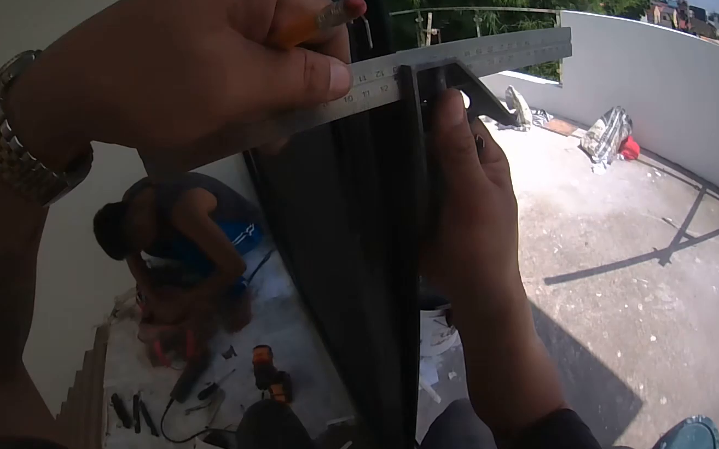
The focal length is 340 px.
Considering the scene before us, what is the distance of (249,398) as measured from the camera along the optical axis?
1030 millimetres

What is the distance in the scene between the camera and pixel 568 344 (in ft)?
3.61

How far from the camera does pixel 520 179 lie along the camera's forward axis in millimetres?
1992

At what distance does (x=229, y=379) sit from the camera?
1.11 meters

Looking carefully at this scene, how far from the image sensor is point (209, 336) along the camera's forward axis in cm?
122.2

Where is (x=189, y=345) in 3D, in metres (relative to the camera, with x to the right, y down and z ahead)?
(-0.659, 0.510, 1.163)

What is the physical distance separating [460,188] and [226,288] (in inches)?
49.65

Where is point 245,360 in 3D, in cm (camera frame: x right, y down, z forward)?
(-42.3, 54.3, 118.3)

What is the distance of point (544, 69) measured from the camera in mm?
3939

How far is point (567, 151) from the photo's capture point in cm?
221.3

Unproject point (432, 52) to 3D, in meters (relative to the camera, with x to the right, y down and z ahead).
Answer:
(0.042, -0.090, 0.159)

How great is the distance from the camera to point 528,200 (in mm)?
1851

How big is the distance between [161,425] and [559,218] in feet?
6.97

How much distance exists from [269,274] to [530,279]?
123.6 centimetres

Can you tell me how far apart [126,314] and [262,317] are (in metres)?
0.78

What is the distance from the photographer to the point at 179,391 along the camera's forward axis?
104.6 cm
